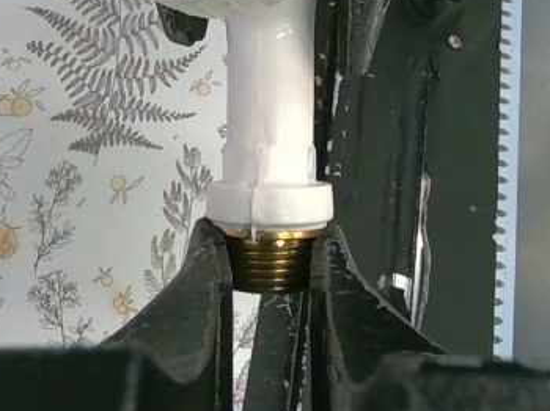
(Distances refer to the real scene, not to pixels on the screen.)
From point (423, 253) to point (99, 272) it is 18.3 cm.
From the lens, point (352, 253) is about 35.7 cm away.
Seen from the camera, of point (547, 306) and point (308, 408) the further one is point (547, 306).
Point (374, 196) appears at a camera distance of 36.5 cm.
